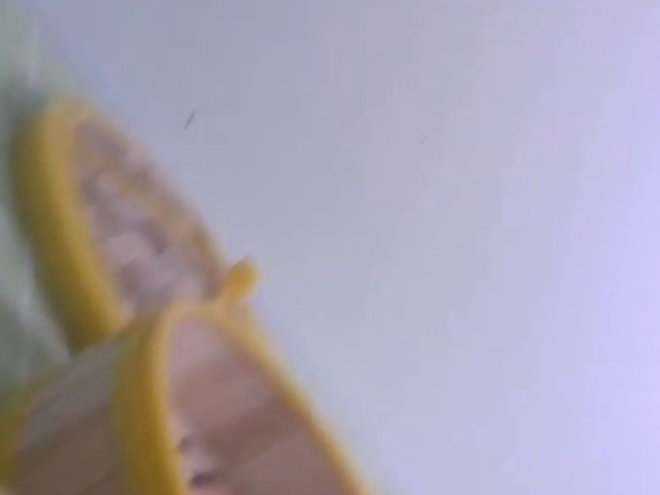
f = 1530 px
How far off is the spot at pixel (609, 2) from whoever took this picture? 81.6cm
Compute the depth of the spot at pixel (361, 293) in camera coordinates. 88.2cm
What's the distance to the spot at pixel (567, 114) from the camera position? 84.4cm
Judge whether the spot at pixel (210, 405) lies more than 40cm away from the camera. Yep
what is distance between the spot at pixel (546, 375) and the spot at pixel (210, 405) 40.7cm
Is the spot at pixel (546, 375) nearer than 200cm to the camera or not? Yep
